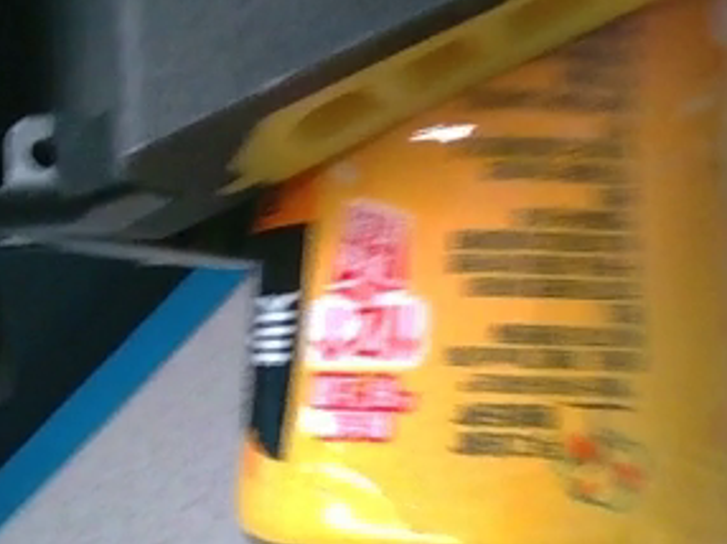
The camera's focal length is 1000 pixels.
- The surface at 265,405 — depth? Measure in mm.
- About 111 mm
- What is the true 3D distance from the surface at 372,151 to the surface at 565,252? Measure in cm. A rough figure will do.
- About 2 cm
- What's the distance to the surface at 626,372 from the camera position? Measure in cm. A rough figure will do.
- About 10 cm
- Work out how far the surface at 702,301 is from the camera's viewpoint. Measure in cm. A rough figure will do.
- About 10 cm
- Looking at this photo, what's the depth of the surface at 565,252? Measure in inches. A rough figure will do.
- About 4 in
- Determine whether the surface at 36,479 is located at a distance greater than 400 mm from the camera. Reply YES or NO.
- YES
